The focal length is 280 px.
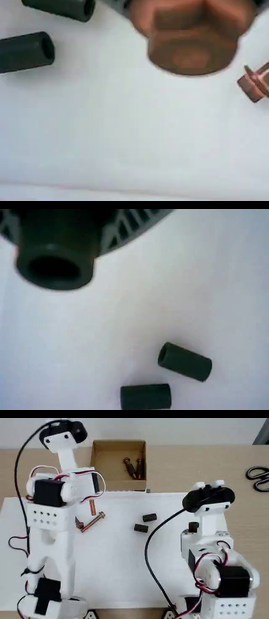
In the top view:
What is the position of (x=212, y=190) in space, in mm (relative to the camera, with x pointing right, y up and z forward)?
(89, -103, 341)

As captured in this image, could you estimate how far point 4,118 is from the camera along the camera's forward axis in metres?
0.274

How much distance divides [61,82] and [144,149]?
0.377ft

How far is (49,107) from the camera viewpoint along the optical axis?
11.22 inches

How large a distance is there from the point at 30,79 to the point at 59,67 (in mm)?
31

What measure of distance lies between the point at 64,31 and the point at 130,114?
0.367ft

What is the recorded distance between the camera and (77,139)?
0.968 ft

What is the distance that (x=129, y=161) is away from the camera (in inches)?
12.28

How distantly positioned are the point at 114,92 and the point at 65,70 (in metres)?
0.056

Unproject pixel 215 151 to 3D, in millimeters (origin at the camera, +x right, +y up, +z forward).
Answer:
(92, -58, 339)

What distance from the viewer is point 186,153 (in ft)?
1.081

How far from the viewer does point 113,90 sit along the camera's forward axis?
0.301m

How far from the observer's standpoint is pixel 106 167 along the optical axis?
305 millimetres

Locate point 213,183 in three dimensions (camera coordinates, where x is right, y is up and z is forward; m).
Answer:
(0.090, -0.094, 0.341)

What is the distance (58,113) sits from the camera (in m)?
0.288

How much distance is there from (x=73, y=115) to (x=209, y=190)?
17.8 cm

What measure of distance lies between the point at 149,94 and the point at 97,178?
10.5 centimetres

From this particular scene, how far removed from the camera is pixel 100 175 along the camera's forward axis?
0.998ft
